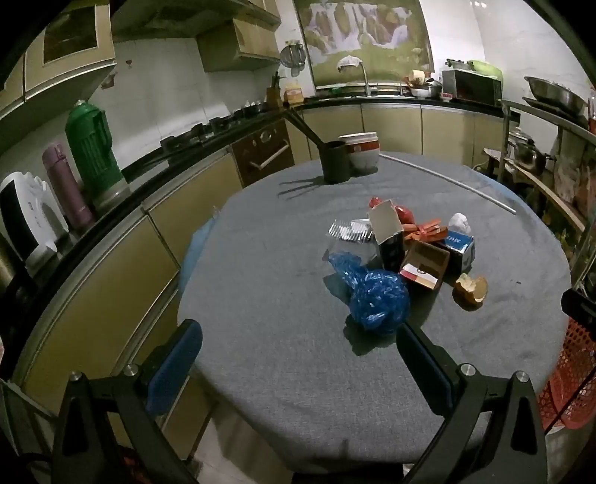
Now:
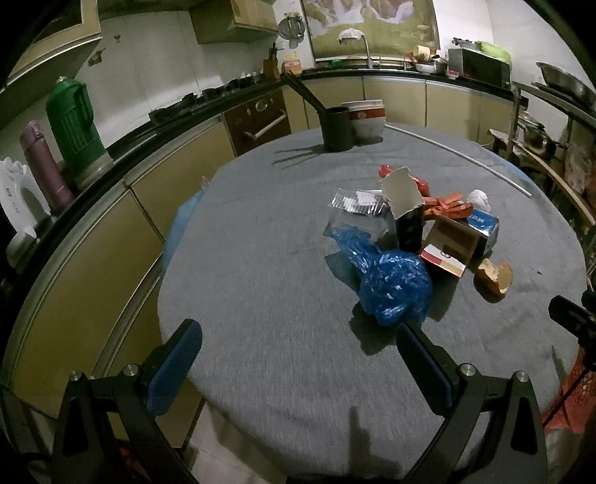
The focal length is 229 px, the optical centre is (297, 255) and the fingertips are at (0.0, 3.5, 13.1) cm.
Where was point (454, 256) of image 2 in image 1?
[428, 272]
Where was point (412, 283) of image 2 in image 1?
[390, 294]
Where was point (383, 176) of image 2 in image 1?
[371, 208]
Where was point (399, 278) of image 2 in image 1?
[379, 291]
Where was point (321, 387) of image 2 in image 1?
[320, 383]
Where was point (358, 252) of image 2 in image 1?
[349, 273]
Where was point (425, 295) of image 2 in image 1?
[402, 304]
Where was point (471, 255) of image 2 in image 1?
[444, 271]
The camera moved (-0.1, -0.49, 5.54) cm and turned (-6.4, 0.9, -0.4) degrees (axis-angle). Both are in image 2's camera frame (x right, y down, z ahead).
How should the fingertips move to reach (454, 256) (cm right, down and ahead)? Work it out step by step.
In image 1: (428, 272)
Lens distortion: too large to triangulate
Depth ~ 18.0 cm
Right of the camera ~ 14.9 cm
Down from the camera ~ 0.1 cm
From the fingertips = (right, down, depth) - fingertips = (14.9, 0.1, 18.0) - (0.0, 3.5, 13.1) = (14.9, -3.4, 4.9) cm
Would closing now pinch that exact spot? no
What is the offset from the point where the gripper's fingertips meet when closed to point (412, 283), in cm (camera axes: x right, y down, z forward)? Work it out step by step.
In image 1: (390, 294)
Lens distortion: too large to triangulate
Depth ~ 16.8 cm
Right of the camera ~ 9.4 cm
Down from the camera ~ 2.3 cm
From the fingertips = (right, down, depth) - fingertips = (9.4, 2.3, 16.8) - (0.0, 3.5, 13.1) = (9.4, -1.2, 3.7) cm
Would closing now pinch that exact spot? no
